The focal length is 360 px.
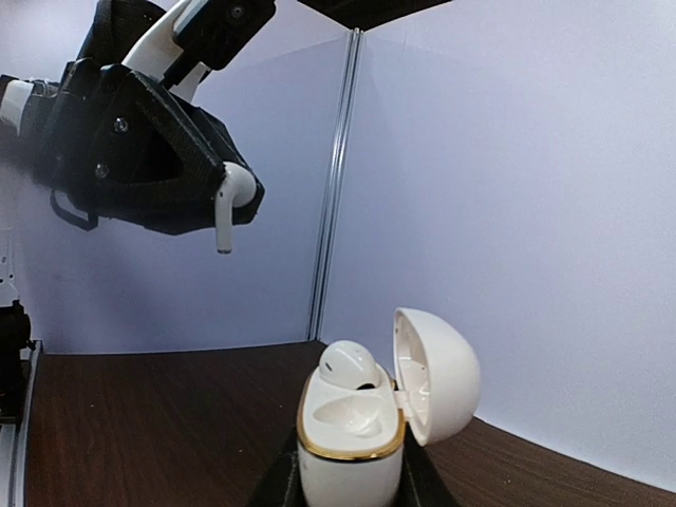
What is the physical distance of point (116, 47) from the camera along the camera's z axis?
0.17m

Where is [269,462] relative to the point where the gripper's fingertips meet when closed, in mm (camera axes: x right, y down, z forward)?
(-98, 225, 320)

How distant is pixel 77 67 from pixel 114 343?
72.7 centimetres

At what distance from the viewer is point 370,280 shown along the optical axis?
2.915 feet

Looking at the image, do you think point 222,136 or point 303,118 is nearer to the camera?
point 222,136

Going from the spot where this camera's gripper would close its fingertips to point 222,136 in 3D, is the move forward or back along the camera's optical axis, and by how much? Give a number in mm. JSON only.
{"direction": "forward", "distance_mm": 51}

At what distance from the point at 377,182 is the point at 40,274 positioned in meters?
0.81

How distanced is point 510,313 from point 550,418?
21.4cm

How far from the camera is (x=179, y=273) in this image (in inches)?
29.62

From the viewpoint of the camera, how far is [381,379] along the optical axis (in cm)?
8.3

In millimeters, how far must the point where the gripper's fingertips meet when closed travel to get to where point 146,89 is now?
148

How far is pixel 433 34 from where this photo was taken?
0.77 meters

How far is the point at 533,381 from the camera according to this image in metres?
0.55

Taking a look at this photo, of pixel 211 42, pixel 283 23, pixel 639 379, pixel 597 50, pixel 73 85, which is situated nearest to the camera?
pixel 73 85

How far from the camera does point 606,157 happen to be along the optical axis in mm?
481

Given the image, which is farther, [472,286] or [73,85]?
[472,286]

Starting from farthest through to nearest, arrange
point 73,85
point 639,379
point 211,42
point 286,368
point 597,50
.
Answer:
1. point 286,368
2. point 597,50
3. point 639,379
4. point 211,42
5. point 73,85

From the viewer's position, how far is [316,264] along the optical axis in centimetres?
101.1

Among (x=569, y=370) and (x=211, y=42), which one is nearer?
(x=211, y=42)

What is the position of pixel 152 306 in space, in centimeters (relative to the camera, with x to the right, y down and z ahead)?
(-42.4, 12.5, 71.6)

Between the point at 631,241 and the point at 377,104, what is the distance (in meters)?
0.70

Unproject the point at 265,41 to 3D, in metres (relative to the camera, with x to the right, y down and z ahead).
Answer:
(-0.196, -0.532, 0.791)

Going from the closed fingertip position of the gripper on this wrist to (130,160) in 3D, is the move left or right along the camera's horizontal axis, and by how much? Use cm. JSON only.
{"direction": "left", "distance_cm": 9.3}

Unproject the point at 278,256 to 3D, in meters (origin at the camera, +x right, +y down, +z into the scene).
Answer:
(-0.168, 0.014, 0.925)

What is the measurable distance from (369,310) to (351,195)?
308 mm

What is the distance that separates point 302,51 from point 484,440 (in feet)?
3.27

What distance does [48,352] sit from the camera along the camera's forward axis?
56.1 centimetres
